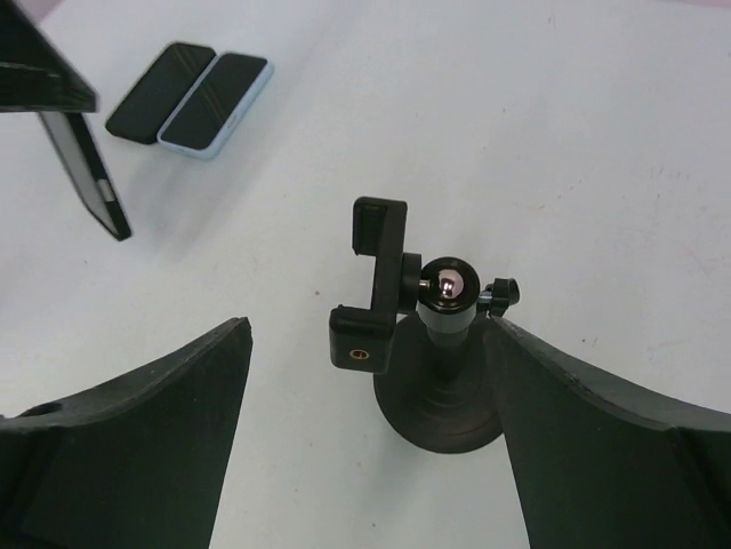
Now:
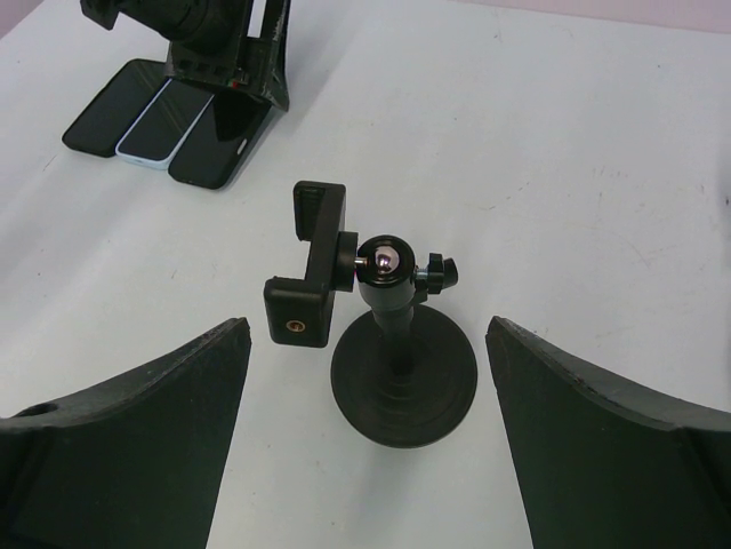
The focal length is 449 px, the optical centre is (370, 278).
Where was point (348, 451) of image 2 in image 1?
[389, 454]
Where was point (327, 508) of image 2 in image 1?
[367, 509]
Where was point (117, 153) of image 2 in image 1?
[158, 141]
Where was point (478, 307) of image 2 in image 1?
[524, 312]
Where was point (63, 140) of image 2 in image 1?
[106, 126]
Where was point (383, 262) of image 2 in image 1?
[446, 286]
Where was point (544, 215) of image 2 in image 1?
[596, 217]
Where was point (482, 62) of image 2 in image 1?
[534, 48]
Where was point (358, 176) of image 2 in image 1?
[402, 171]
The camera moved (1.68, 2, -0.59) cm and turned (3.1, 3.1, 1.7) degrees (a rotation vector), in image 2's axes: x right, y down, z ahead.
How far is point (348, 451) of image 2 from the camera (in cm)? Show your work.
In image 1: (389, 454)
Lens distortion: small
Corrected for the turn = (389, 454) rotated by (-3.1, -3.1, -1.7) degrees = (371, 482)
Shift in y = 482 - 451 = 31 px
Pixels from centre = 482 - 278 = 204 px
Depth = (focal length * move down - pixels from centre * move ahead) / shift = (449 * 2 - 204 * (-0.59)) / 31 = (898 - (-120.36)) / 31 = 1018.36 / 31 = 32.9 cm
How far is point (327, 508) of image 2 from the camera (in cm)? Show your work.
In image 1: (367, 509)
Lens distortion: small
Corrected for the turn = (367, 509) rotated by (-3.1, -3.1, -1.7) degrees = (350, 541)
Shift in y = 541 - 508 = 33 px
Pixels from centre = 541 - 278 = 263 px
Depth = (focal length * move down - pixels from centre * move ahead) / shift = (449 * 2 - 263 * (-0.59)) / 33 = (898 - (-155.17)) / 33 = 1053.17 / 33 = 31.9 cm
